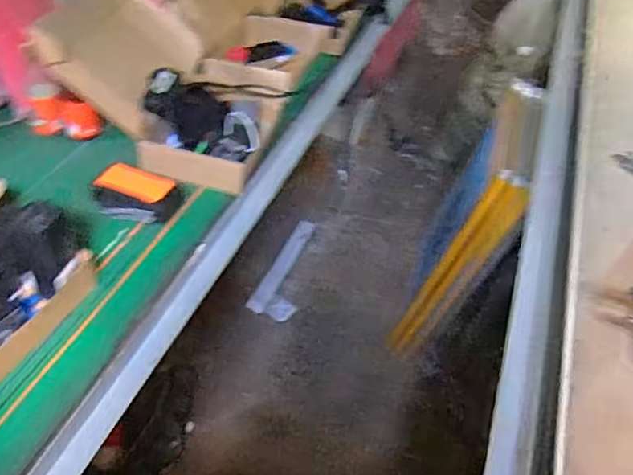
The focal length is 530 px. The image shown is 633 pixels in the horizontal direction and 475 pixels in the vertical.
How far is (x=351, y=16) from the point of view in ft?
4.909

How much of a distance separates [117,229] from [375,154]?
1869 mm

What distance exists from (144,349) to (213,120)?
518 millimetres

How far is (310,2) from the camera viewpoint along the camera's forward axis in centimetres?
149.5

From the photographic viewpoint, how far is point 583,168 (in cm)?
107.6

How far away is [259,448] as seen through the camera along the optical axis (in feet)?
4.882

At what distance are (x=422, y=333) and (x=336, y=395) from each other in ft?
1.410

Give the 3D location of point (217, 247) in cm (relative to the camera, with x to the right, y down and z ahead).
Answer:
(-16.8, 1.7, 86.9)

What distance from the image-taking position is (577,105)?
49.88 inches

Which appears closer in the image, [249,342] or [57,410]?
[57,410]

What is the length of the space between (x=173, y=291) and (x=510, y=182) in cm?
84.8

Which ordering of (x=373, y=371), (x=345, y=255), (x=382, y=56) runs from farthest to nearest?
(x=382, y=56)
(x=345, y=255)
(x=373, y=371)

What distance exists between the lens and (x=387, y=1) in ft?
5.223

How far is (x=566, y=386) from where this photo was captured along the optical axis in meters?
0.733

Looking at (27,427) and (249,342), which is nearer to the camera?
(27,427)

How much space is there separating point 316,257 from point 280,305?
0.971 ft

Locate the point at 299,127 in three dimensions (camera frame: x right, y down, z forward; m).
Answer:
(-0.043, -0.234, 1.144)

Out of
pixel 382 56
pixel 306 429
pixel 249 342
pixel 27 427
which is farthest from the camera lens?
pixel 382 56

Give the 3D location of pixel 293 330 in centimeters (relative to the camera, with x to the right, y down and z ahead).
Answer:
(-8.2, 30.4, 173.3)

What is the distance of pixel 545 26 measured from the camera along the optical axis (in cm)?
204.4

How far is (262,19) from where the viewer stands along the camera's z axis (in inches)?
52.49

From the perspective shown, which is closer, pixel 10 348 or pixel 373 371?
pixel 10 348

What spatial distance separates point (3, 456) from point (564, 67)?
4.719 feet
